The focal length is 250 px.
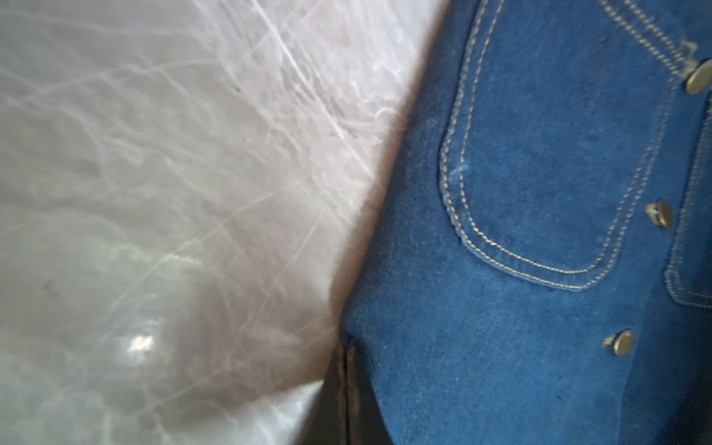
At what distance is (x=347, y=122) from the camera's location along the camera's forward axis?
0.085 m

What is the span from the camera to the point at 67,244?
65 millimetres

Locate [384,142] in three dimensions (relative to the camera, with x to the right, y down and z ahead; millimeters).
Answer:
(13, -25, 89)

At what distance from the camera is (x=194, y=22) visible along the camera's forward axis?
6.7cm

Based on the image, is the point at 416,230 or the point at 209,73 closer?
the point at 209,73

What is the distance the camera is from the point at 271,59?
7.5 cm

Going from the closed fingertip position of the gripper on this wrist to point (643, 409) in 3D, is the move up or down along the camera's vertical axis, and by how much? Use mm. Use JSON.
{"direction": "down", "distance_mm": 60}

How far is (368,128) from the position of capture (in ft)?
0.286

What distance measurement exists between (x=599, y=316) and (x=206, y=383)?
182 mm

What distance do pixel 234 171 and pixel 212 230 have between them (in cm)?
1.8

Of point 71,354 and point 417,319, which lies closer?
point 71,354

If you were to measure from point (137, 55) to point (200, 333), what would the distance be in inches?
2.96

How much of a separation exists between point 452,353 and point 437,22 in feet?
0.391

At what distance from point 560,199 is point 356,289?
0.306 feet

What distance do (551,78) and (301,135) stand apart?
0.318 ft

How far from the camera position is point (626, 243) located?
0.408 ft

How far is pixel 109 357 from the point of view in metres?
0.072

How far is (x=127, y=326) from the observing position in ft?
0.236

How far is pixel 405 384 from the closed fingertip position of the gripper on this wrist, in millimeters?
28

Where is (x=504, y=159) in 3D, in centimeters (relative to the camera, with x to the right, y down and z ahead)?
(6.0, -2.1, 9.4)

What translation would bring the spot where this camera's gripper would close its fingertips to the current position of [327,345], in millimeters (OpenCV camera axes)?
(-7, -5, 1)

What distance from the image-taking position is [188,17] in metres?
0.067

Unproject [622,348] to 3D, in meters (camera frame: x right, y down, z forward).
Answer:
(0.155, 0.069, 0.141)

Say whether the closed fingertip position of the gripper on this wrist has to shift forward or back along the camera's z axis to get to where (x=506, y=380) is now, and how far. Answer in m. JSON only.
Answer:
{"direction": "forward", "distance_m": 0.020}
